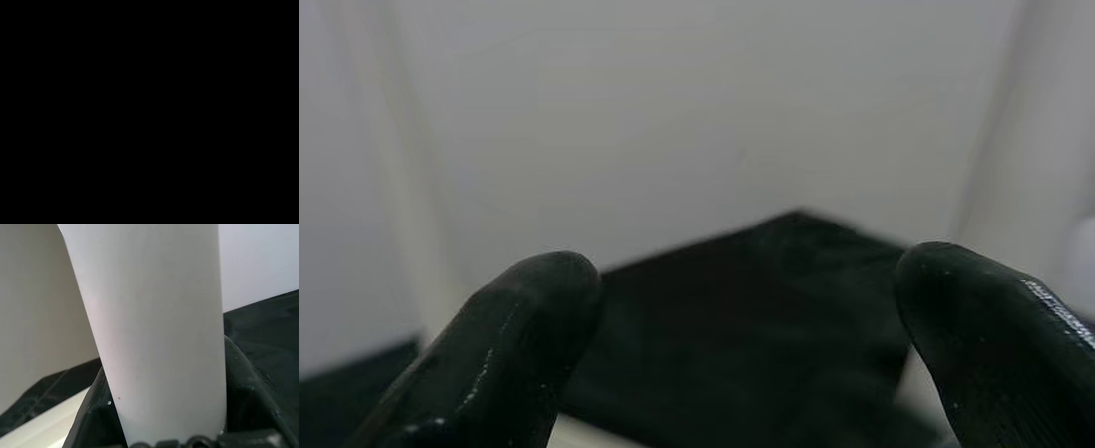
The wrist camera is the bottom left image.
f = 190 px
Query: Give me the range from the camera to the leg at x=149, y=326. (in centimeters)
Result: 6cm
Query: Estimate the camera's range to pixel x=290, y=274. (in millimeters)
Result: 391mm
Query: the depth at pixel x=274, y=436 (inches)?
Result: 2in
